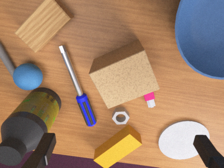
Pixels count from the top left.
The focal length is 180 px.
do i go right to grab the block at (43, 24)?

No.

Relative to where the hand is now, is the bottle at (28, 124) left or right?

Left.

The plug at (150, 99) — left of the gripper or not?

No.

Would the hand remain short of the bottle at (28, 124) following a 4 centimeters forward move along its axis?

Yes.

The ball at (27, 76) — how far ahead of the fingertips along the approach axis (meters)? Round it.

Roughly 0.14 meters.

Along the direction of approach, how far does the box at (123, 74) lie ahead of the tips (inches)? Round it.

Roughly 5 inches.

